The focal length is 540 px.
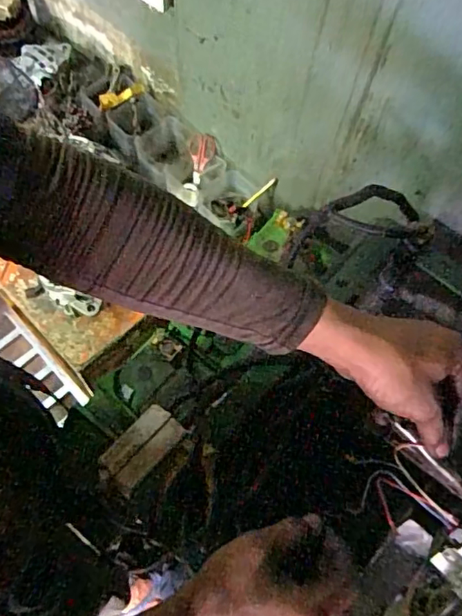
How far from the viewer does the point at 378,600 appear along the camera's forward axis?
524 millimetres

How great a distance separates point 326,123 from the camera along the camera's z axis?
803 mm

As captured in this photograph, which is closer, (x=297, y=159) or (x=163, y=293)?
(x=163, y=293)

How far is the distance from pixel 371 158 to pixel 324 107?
103 millimetres

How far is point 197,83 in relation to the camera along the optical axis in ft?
3.13

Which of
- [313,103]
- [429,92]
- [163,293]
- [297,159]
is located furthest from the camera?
[297,159]

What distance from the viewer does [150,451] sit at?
0.63 metres

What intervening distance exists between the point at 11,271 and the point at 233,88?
21.03 inches

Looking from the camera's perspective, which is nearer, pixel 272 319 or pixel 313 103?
pixel 272 319

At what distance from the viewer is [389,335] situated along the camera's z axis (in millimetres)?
377

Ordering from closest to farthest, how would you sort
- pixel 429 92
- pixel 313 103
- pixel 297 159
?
1. pixel 429 92
2. pixel 313 103
3. pixel 297 159

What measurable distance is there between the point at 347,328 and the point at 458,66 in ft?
1.33

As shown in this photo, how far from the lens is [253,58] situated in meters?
0.81

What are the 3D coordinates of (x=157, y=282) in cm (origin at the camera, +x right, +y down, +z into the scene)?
(-5.1, -1.8, 36.3)

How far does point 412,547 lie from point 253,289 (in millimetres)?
341

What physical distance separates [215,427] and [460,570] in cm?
28.8

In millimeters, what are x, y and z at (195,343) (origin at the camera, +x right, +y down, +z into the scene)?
(-57, 56, 859)

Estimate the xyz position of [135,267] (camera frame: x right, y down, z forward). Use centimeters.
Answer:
(-6.4, -2.8, 35.9)

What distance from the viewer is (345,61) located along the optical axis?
706mm

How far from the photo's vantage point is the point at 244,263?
0.36 meters

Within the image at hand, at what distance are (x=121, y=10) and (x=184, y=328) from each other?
0.62m

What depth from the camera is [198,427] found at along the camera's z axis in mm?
634
